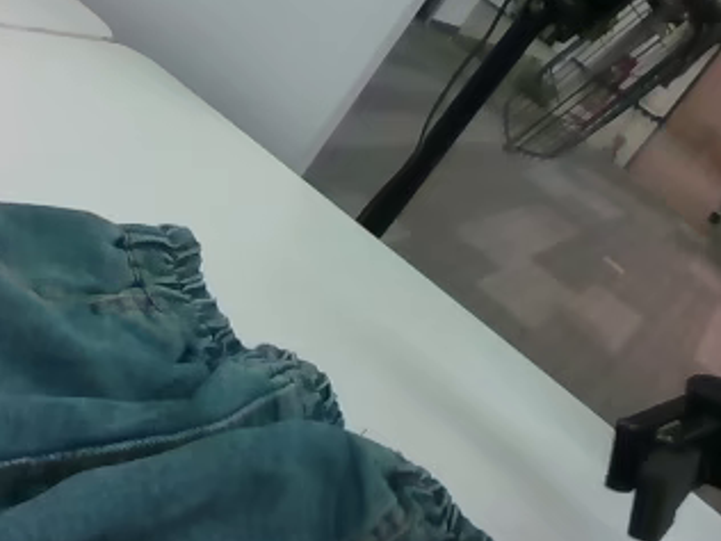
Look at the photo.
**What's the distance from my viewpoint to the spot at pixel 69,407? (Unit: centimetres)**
Estimated at 36.9 centimetres.

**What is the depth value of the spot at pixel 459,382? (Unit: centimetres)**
72.4 centimetres.

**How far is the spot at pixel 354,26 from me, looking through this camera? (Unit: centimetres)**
The camera is 90.7 centimetres from the spot at pixel 354,26.

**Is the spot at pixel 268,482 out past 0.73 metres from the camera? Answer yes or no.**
No.

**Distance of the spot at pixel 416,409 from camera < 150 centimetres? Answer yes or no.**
Yes.

